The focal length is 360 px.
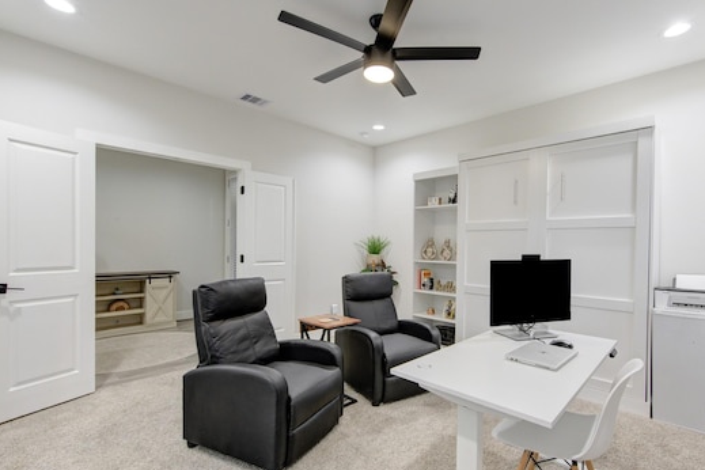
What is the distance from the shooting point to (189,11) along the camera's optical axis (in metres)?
2.62

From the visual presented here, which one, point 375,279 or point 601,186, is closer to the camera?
point 601,186

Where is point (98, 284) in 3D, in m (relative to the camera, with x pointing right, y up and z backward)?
(-3.55, -0.71, -5.38)

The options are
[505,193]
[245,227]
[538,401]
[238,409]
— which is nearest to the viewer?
[538,401]

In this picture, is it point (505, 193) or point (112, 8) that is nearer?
point (112, 8)

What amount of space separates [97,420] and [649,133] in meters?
4.70

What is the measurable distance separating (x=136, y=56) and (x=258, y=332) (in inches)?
103

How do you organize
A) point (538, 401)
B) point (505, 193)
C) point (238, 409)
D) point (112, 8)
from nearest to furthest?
point (538, 401) → point (238, 409) → point (112, 8) → point (505, 193)

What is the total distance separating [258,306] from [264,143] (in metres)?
2.47

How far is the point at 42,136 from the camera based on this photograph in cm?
302

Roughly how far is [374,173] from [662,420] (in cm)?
448

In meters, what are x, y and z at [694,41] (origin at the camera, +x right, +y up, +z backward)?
(2.59, 1.46, -2.53)

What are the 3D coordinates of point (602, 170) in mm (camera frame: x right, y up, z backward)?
(2132, 548, -2888)

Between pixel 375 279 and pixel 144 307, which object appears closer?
pixel 375 279

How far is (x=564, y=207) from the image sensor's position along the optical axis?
3.10 metres

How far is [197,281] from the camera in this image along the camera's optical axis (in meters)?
6.63

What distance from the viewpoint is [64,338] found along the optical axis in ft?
10.2

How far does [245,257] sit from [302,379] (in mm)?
2186

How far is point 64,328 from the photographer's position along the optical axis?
3112 mm

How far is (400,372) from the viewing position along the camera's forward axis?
1569mm

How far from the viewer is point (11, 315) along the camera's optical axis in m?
2.84

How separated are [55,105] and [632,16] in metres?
4.48

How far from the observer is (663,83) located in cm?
295
